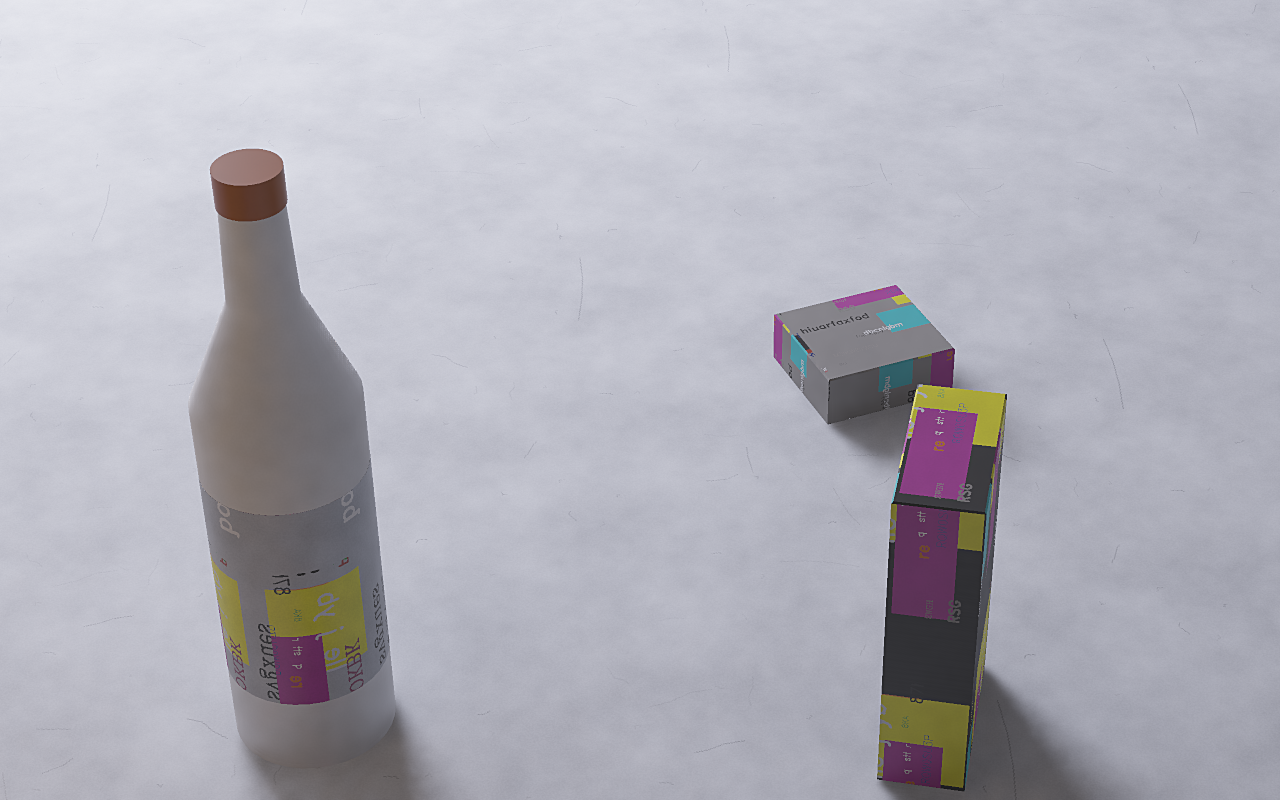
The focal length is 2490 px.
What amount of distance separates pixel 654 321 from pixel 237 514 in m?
0.434

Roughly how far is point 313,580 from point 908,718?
0.273 meters

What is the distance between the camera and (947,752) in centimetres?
112.6

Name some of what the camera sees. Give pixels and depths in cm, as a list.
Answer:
- box (861,353): 137.3 cm

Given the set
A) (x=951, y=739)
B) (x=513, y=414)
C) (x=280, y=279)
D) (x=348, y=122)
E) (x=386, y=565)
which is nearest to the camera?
(x=280, y=279)

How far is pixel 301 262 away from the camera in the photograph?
151.7 cm

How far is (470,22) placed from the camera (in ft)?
5.817

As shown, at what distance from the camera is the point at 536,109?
5.471 ft

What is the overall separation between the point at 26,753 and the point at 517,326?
0.415 metres

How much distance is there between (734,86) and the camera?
168.9 centimetres

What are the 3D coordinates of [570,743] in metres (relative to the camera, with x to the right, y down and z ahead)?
(-0.033, 0.161, 1.169)

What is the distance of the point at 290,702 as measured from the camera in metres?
1.135

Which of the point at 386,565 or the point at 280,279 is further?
the point at 386,565

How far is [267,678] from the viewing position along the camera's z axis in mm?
1129

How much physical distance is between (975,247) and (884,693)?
0.471m

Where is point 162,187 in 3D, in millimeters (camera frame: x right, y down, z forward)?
(-306, -136, 1593)

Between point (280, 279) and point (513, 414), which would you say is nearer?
point (280, 279)

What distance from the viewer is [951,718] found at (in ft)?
3.653
